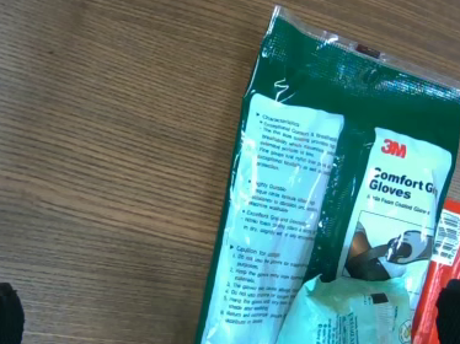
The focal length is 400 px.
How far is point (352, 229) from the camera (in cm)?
21.7
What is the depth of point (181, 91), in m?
0.20
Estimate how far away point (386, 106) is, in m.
0.22
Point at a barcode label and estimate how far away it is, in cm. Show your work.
Location: (449, 222)
Opposite edges: (443, 264), (452, 213)
Size in pixels = √((452 - 443)² + (264 - 213)²) = 52 px
Physical size ≈ 3.1 cm
Distance from the camera = focal length · physical size / size in pixels = 400 · 3.1 / 52 = 23.8 cm
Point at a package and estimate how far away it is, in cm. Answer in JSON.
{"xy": [351, 124], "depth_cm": 21.2}
